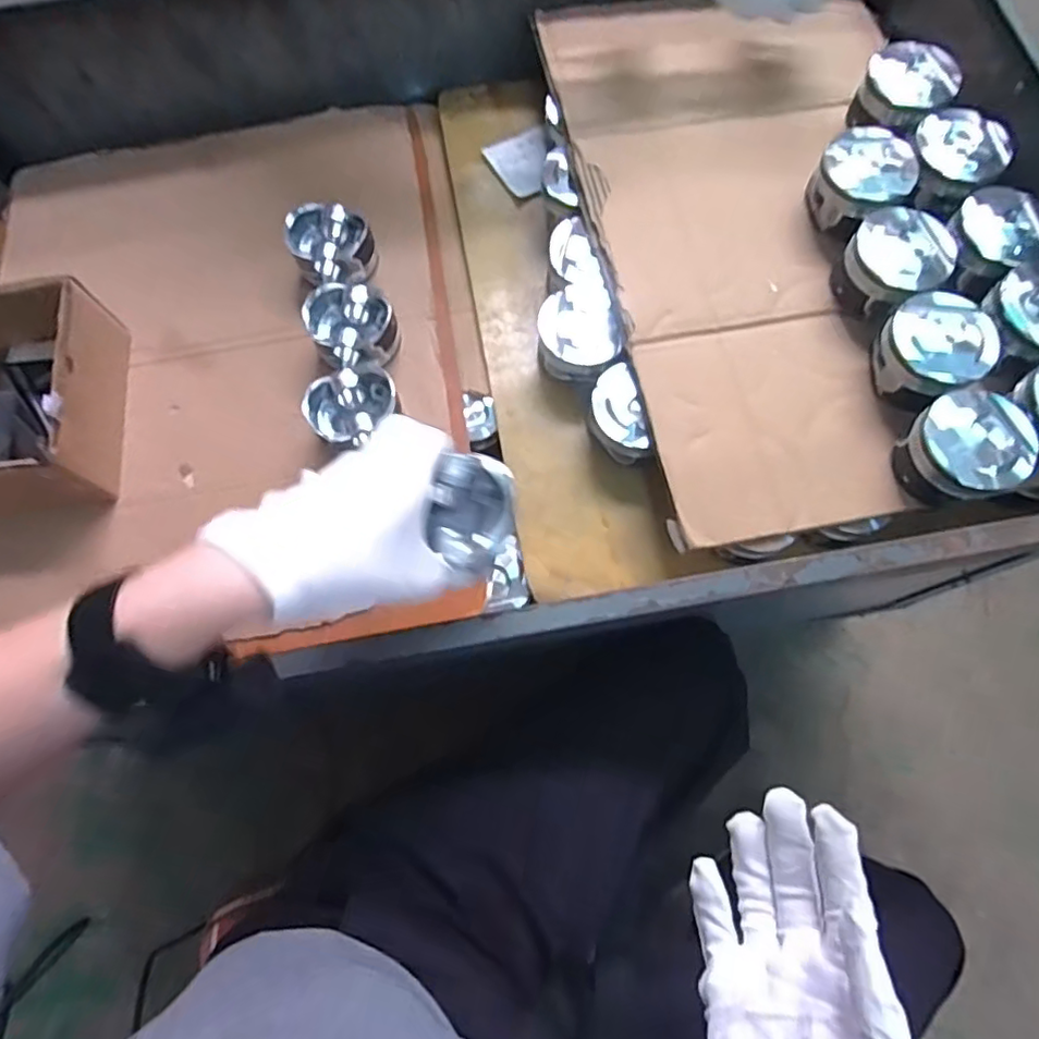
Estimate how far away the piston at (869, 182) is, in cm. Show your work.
Edges: (805, 207), (910, 145)
Actual size: about 11.3 cm
Size in the image = sqrt((910 - 805)^2 + (207 - 145)^2) = 122 px
Focal length: about 640 px
Distance = focal length * actual size / size in the image = 640 * 11.3 / 122 = 59.3 cm
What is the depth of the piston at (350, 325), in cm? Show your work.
Edges: (304, 325), (398, 325)
Actual size: about 9.5 cm
Size in the image = 398 - 304 = 94 px
Distance = focal length * actual size / size in the image = 640 * 9.5 / 94 = 64.7 cm
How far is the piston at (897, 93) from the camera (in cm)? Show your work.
Edges: (857, 87), (961, 87)
Actual size: about 10.2 cm
Size in the image = 961 - 857 = 104 px
Distance = focal length * actual size / size in the image = 640 * 10.2 / 104 = 62.8 cm
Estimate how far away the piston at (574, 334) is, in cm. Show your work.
Edges: (579, 284), (579, 382)
Actual size: about 9.7 cm
Size in the image = 382 - 284 = 98 px
Distance = focal length * actual size / size in the image = 640 * 9.7 / 98 = 63.3 cm
